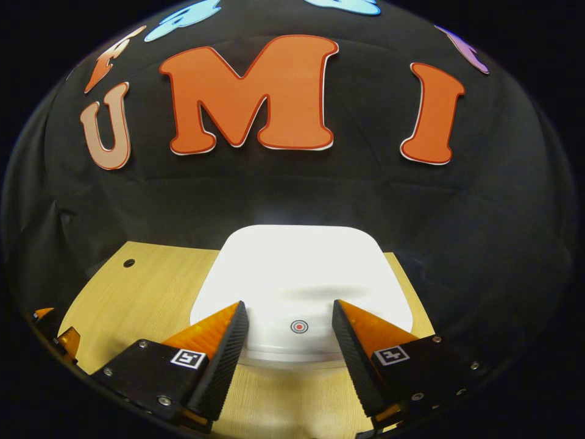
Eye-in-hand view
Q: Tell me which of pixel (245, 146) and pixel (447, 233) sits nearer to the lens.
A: pixel (245, 146)
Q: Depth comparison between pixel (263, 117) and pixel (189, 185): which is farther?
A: pixel (189, 185)
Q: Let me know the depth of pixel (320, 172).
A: 40.4 centimeters
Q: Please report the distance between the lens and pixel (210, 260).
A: 58.8 centimeters
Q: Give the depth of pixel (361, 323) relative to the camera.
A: 10.6 centimeters
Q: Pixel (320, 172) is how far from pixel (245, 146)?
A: 17.0 centimeters
